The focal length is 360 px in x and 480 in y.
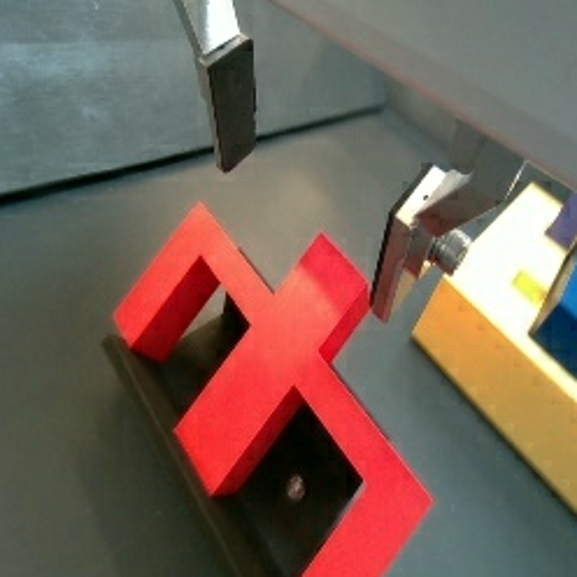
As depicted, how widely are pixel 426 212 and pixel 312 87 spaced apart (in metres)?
0.40

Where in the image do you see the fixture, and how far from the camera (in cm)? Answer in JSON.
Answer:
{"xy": [254, 513], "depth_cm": 18.1}

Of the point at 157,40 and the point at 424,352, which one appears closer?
the point at 424,352

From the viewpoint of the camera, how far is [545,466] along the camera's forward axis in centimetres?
24.3

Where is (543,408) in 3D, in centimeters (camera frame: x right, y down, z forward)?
(16.6, 5.8, 23.5)

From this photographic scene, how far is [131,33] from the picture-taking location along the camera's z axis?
0.32 m

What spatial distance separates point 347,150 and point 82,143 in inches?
11.65

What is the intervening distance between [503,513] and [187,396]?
204mm

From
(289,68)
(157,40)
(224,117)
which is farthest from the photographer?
(289,68)

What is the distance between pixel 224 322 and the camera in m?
0.24

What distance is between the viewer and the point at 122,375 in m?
0.17

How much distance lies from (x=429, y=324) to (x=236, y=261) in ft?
0.55

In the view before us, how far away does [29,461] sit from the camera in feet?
0.56

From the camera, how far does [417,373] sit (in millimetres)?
275

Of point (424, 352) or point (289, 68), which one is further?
point (289, 68)

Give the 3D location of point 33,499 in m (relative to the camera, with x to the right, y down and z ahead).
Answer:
(-0.118, 0.073, 0.164)

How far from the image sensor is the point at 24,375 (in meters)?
0.19

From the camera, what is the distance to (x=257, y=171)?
0.37 metres
